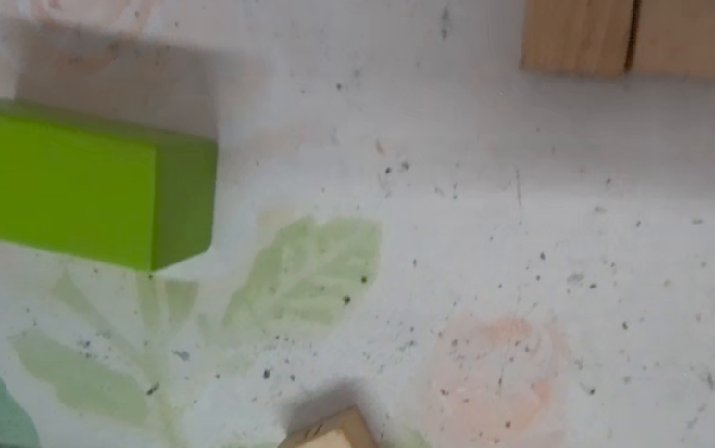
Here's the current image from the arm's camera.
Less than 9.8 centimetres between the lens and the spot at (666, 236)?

no

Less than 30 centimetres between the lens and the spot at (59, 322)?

yes

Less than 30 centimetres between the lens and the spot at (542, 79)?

yes

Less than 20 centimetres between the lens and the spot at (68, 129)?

yes

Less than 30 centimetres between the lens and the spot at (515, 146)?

yes

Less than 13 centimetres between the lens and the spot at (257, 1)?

no

